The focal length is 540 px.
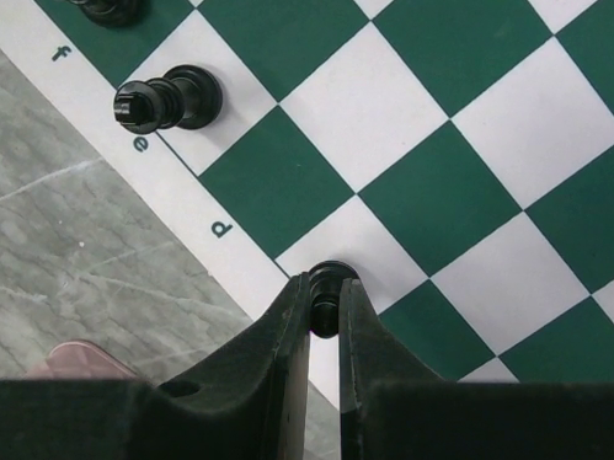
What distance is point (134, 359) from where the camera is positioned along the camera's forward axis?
206 mm

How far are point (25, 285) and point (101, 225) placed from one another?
0.136 ft

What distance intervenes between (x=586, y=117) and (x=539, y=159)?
1.8 centimetres

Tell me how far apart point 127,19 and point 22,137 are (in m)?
0.057

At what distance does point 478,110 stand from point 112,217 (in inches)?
4.97

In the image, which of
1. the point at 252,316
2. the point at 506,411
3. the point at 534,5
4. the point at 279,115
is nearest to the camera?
the point at 506,411

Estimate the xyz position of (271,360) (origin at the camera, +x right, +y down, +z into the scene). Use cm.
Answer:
(-0.6, 2.1, 8.7)

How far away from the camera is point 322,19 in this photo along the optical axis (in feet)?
0.511

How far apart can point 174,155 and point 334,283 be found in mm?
75

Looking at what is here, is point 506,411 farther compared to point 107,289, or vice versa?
point 107,289

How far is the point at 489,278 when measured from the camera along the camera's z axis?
171 millimetres

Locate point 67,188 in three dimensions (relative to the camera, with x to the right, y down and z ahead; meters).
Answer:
(-0.082, -0.014, 0.189)

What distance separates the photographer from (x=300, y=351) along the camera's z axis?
0.298 feet

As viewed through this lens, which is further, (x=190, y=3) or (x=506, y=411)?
(x=190, y=3)

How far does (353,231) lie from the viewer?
17.4 centimetres

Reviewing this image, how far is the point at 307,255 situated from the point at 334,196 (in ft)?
0.074

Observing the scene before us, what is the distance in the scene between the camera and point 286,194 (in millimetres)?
175

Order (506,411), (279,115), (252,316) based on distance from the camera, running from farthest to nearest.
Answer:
1. (252,316)
2. (279,115)
3. (506,411)

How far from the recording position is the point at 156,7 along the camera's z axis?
0.163 meters

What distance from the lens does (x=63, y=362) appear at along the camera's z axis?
0.200 meters

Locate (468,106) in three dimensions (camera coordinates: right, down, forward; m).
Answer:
(0.048, -0.037, 0.156)

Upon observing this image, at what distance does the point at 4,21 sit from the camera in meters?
0.173

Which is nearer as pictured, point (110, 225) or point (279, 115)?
point (279, 115)
